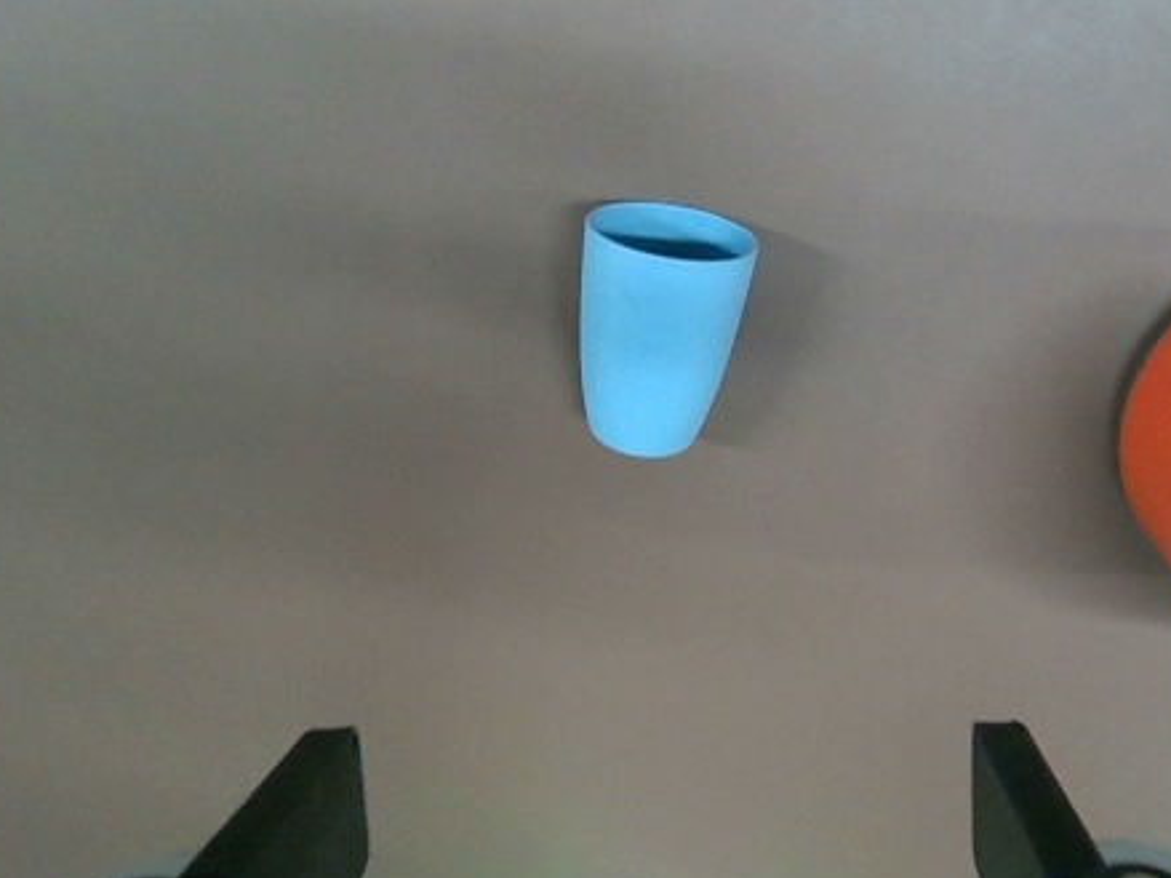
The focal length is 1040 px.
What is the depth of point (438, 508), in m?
0.57
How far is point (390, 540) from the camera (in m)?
0.58
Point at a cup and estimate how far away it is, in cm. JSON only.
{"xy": [668, 268], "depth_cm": 44.2}
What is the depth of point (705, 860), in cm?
64.0
